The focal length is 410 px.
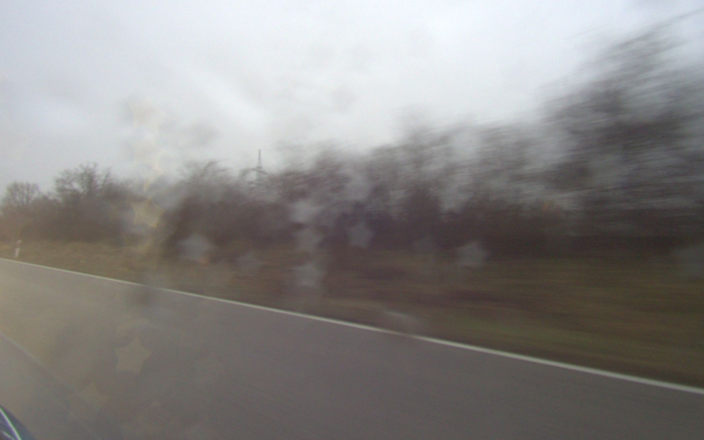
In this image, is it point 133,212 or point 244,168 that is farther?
point 133,212

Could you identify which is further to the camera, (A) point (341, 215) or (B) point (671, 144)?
(A) point (341, 215)

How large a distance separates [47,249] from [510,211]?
32499 millimetres

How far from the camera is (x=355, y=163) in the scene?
11688 mm

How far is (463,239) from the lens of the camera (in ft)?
33.1

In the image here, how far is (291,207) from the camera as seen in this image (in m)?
14.6

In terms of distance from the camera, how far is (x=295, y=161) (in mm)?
16905

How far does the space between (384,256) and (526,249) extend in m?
3.48

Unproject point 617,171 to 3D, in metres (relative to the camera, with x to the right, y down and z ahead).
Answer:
(5.30, -0.95, 8.40)

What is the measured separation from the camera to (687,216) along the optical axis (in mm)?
7812

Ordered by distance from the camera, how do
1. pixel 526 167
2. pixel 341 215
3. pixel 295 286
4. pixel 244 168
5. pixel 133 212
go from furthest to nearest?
pixel 133 212
pixel 244 168
pixel 341 215
pixel 295 286
pixel 526 167

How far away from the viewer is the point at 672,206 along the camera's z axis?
312 inches

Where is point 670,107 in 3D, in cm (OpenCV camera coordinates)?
(609, -209, 812)

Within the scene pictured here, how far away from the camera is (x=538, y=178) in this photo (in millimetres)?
9278

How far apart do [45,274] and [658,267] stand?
60.9ft

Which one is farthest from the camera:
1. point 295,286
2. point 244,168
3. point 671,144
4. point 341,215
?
point 244,168

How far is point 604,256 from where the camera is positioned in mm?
8115

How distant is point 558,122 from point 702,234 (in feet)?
11.0

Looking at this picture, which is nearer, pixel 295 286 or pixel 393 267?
pixel 393 267

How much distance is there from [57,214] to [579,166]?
38.9 meters

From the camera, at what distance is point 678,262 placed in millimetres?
7378

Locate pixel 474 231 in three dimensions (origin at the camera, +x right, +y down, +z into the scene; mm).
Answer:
(2971, 274, 10027)

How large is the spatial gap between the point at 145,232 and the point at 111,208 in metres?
7.09
